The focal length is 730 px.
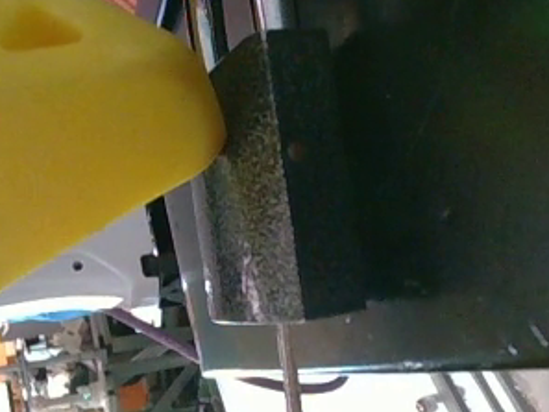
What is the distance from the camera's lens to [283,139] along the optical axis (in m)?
0.07

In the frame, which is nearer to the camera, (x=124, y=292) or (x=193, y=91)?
(x=193, y=91)

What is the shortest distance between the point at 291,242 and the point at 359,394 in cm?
49.5

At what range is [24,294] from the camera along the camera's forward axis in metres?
0.39

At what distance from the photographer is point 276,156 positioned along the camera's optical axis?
0.07 m

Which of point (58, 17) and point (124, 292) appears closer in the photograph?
point (58, 17)

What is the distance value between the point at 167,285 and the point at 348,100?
0.35 meters

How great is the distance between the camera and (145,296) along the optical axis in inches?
16.42

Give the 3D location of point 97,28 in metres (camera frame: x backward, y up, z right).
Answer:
(-0.065, 0.015, -0.015)

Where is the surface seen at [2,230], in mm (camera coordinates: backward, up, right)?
(-70, -2, -26)

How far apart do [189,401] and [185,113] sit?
3870mm

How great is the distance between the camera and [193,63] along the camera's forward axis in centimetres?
6.8

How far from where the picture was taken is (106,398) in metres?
3.47

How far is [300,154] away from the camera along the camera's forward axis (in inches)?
2.75

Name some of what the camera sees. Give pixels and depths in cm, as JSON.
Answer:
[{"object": "padlock", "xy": [285, 174], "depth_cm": 6.9}]

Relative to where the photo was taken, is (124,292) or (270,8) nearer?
(270,8)

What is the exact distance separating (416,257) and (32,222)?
0.130 ft

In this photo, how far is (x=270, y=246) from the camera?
72 millimetres
